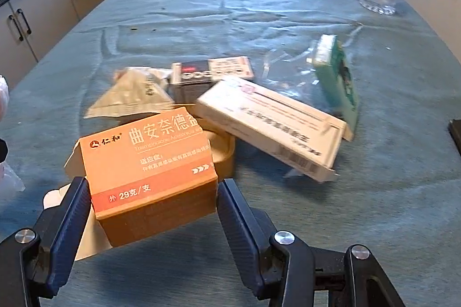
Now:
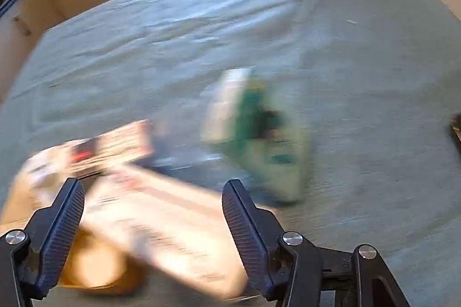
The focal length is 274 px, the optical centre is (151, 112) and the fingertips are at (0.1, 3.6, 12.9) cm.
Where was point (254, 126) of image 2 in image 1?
[339, 68]
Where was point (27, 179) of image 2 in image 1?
[139, 72]
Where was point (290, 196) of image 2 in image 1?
[352, 128]
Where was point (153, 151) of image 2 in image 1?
[253, 76]
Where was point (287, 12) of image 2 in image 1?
[344, 28]
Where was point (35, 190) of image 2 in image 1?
[150, 81]
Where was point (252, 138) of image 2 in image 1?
[340, 75]
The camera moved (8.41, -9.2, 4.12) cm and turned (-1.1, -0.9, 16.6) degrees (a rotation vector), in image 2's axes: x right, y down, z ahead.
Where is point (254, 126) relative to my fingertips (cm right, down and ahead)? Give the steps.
In image 1: (339, 68)
Lens distortion: too large to triangulate
Depth by eye ≈ 14.0 cm
Right of the camera ≈ 5.5 cm
Down from the camera ≈ 0.8 cm
From the fingertips = (right, down, depth) - fingertips = (5.5, 0.8, 14.0) - (0.1, 3.6, 12.9) = (5.4, -2.8, 1.1) cm
Between the fingers? no
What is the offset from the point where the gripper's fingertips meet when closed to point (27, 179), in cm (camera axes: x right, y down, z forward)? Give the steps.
In image 1: (139, 72)
Lens distortion: too large to triangulate
Depth by eye ≈ 20.4 cm
Right of the camera ≈ -10.3 cm
Down from the camera ≈ 5.6 cm
From the fingertips = (right, down, depth) - fingertips = (-10.3, 5.6, 20.4) - (0.1, 3.6, 12.9) = (-10.4, 2.0, 7.5) cm
Between the fingers? no
